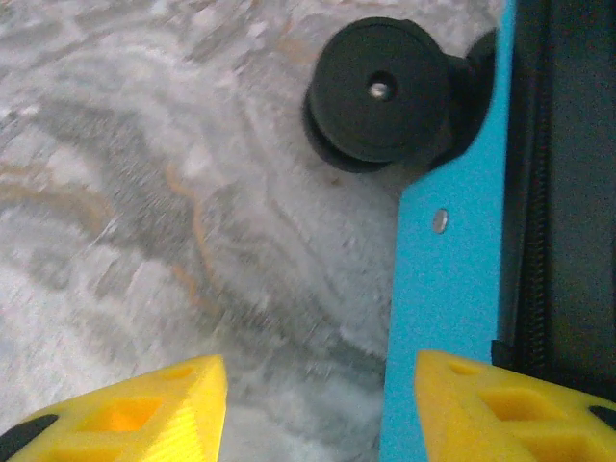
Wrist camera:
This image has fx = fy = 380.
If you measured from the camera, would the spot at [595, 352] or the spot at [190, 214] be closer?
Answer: Pretty sure it's the spot at [595, 352].
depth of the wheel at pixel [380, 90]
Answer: I'd estimate 15.8 cm.
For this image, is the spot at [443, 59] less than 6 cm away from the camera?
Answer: no
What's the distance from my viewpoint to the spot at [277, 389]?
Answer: Depth: 17.2 cm.
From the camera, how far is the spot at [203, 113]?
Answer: Close to 17.8 cm.
